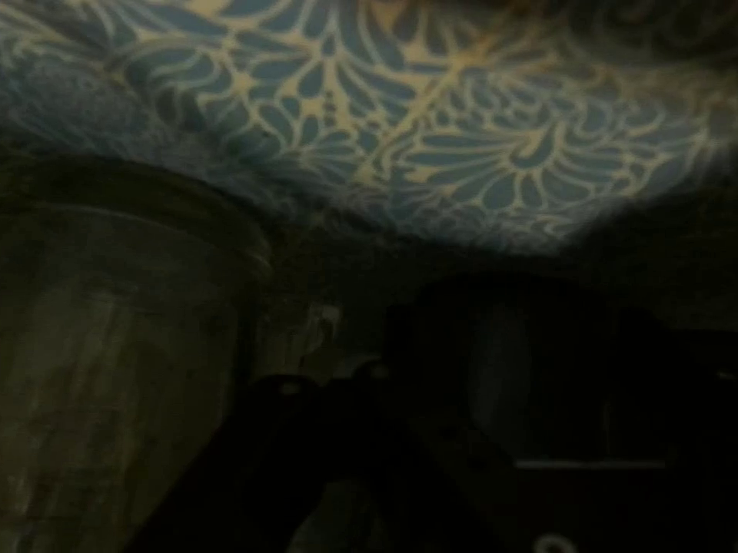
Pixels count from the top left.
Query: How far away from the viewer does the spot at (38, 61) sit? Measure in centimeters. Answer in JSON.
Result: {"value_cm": 9.2}
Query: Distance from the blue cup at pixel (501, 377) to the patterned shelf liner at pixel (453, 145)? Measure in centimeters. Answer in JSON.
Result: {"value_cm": 6.5}
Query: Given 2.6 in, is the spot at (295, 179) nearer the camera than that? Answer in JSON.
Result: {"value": false}
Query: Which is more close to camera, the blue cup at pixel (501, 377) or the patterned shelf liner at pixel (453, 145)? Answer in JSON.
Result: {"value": "patterned shelf liner"}
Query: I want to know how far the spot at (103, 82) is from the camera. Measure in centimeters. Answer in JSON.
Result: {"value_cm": 9.4}
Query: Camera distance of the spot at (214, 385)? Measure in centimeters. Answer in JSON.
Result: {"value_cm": 13.4}
